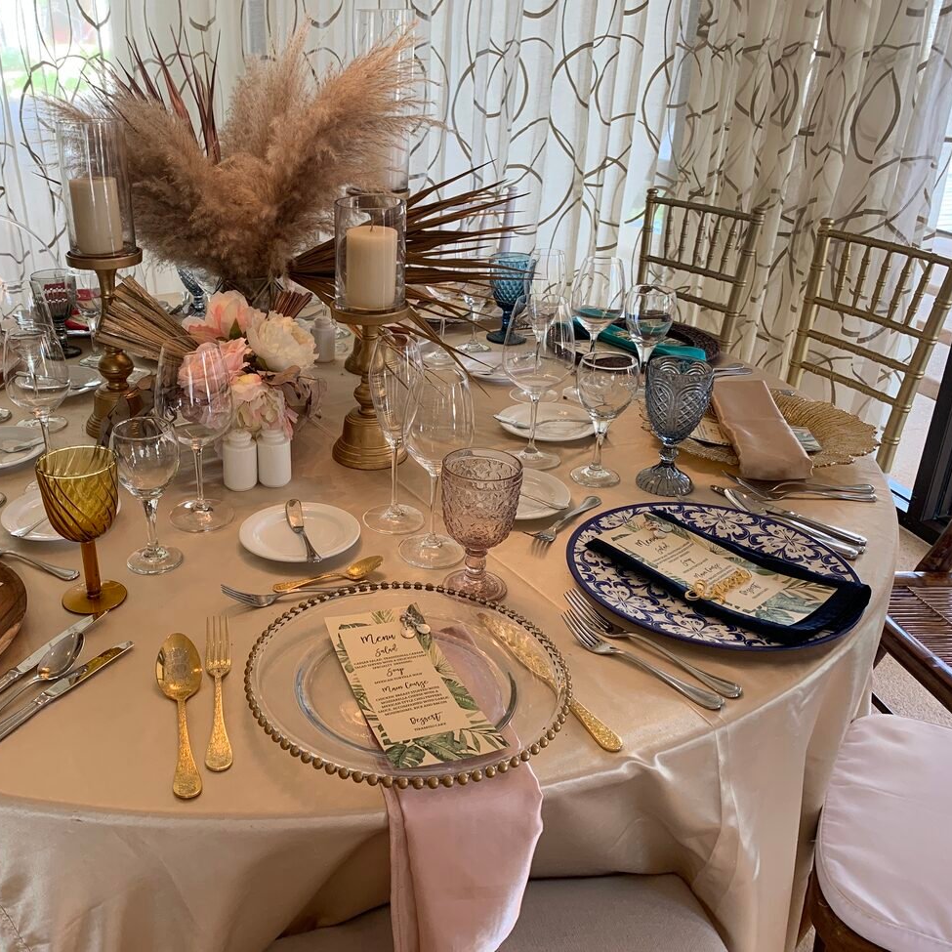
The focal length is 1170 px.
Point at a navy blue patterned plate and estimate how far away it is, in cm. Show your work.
Location: (679, 609)
Endpoints: (572, 571), (856, 576)
Size in pixels = sqrt((856 - 572)^2 + (576 - 571)^2) = 284 px
Actual size ≈ 31.9 cm
Depth = focal length * actual size / size in pixels = 1170 * 31.9 / 284 = 131.4 cm
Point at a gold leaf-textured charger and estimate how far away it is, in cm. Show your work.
Location: (807, 415)
Endpoints: (648, 431), (874, 431)
Size in pixels = 874 - 648 = 226 px
Actual size ≈ 31.2 cm
Depth = focal length * actual size / size in pixels = 1170 * 31.2 / 226 = 161.5 cm
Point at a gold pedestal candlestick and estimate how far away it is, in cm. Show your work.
Location: (111, 354)
Endpoints: (106, 255), (113, 420)
Size in pixels = sqrt((113 - 106)^2 + (420 - 255)^2) = 165 px
Actual size ≈ 23.7 cm
Depth = focal length * actual size / size in pixels = 1170 * 23.7 / 165 = 168.1 cm
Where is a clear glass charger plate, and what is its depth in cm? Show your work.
Location: (337, 719)
Endpoints: (246, 683), (568, 685)
Size in pixels = sqrt((568 - 246)^2 + (685 - 683)^2) = 322 px
Actual size ≈ 31.4 cm
Depth = focal length * actual size / size in pixels = 1170 * 31.4 / 322 = 114.1 cm
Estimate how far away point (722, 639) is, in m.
1.211
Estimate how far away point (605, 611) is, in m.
1.268
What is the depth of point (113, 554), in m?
1.394
